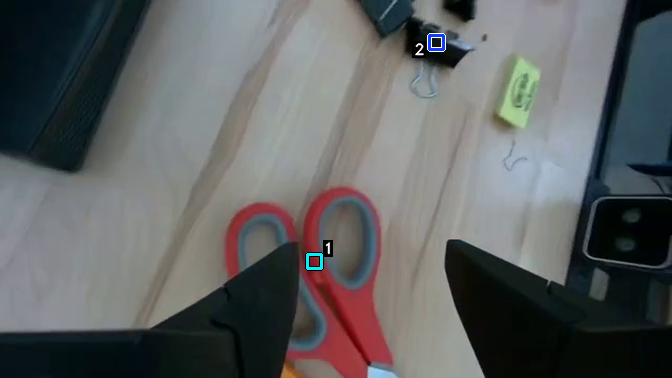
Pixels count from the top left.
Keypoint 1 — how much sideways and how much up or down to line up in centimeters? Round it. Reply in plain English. Shift 2 centimetres to the left and 3 centimetres down.
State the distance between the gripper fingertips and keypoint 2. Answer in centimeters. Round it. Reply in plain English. About 14 centimetres from keypoint 2.
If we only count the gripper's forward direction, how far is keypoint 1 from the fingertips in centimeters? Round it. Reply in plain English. Roughly 4 centimetres.
